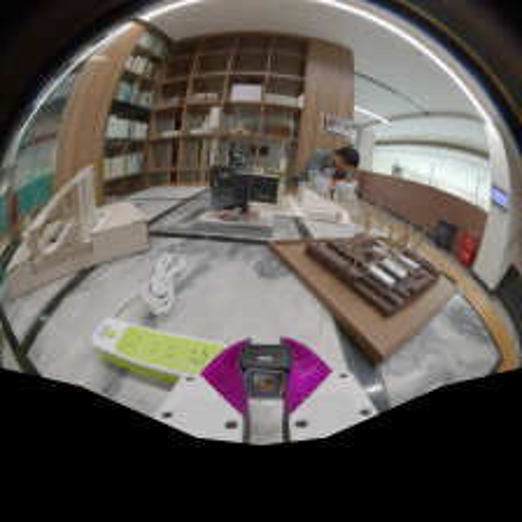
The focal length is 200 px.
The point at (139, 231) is 5.9 cm above the work surface.
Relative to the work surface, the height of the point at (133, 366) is 1.7 cm.
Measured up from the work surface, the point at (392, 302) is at 2.8 cm.
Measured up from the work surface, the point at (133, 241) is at 3.6 cm.
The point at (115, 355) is 2.5 cm above the work surface.
